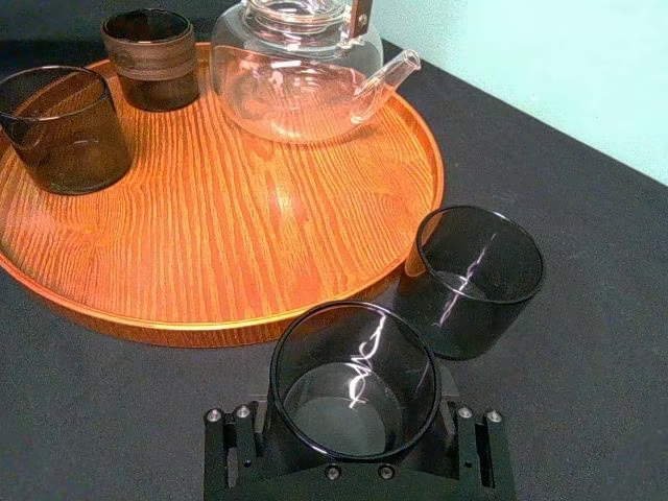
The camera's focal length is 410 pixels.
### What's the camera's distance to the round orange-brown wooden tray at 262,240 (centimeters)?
26.9 centimeters

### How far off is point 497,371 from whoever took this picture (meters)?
0.224 meters

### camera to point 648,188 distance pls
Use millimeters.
348 millimeters

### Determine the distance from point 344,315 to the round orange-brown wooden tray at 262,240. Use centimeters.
10.7 centimeters

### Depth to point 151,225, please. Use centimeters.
26.8 centimeters

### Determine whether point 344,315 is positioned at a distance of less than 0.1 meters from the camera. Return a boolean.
false

